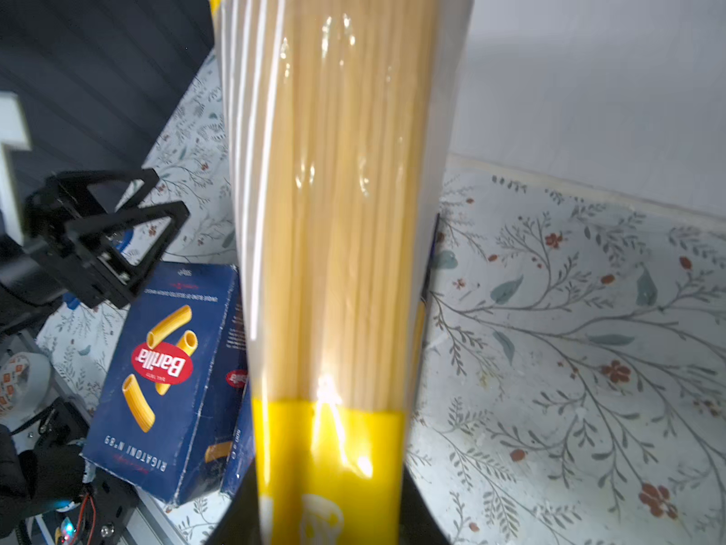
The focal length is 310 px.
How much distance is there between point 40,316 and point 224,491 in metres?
0.22

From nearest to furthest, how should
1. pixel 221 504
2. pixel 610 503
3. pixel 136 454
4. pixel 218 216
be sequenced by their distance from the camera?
pixel 610 503, pixel 136 454, pixel 221 504, pixel 218 216

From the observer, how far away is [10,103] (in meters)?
0.17

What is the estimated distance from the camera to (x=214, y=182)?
44.2cm

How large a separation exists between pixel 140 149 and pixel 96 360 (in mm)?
382

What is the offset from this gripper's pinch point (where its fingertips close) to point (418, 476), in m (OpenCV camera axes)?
(0.056, 0.110, 0.169)

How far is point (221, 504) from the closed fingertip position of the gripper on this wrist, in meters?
0.30

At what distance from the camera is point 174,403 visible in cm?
26.7

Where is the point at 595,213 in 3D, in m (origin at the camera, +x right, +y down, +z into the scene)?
(0.201, -0.049, 0.291)

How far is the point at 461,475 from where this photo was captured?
0.842 feet

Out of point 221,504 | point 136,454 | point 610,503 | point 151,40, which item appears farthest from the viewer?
point 151,40

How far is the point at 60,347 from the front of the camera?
1.407 feet

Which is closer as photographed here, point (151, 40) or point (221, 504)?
point (221, 504)

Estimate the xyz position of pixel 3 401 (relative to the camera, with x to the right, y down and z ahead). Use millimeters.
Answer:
(-534, 180, 397)

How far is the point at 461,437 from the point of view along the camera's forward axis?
26.5 cm

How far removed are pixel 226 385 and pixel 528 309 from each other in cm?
27.8

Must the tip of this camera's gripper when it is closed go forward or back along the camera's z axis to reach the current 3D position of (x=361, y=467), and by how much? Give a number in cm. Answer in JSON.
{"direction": "back", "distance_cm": 3.7}

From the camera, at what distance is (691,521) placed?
0.22 m

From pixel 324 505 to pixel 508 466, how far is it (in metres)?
0.24

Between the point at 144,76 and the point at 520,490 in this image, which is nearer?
the point at 520,490

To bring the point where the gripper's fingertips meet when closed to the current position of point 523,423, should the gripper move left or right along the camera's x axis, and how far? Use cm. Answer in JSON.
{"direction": "right", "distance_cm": 13.6}

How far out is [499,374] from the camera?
272 millimetres

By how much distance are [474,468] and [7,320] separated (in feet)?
1.24

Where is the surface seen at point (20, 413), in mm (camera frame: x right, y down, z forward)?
(-502, 195, 395)

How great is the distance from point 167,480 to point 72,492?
19.6 cm

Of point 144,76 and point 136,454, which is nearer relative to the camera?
point 136,454

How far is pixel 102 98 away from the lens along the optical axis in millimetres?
475
